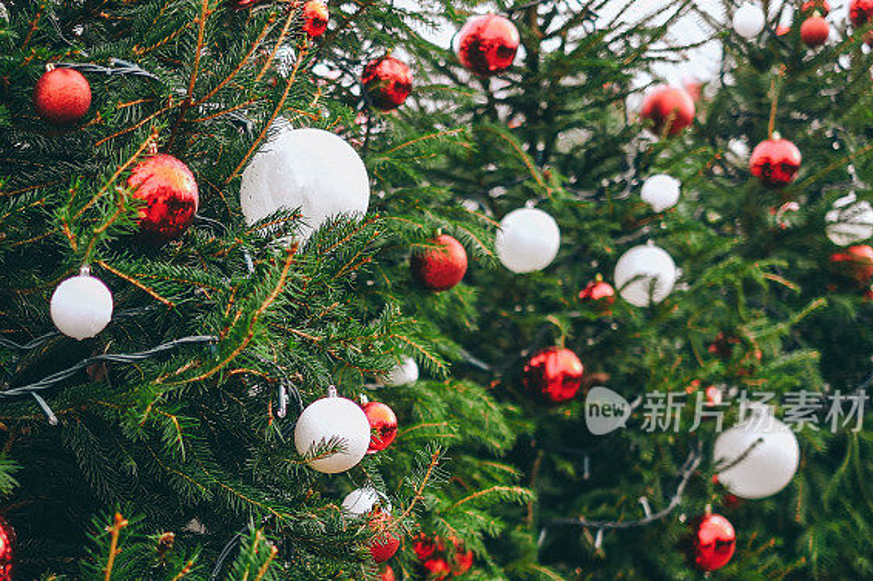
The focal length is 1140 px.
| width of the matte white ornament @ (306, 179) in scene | 0.15 metres |
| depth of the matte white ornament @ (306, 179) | 1.32 metres |
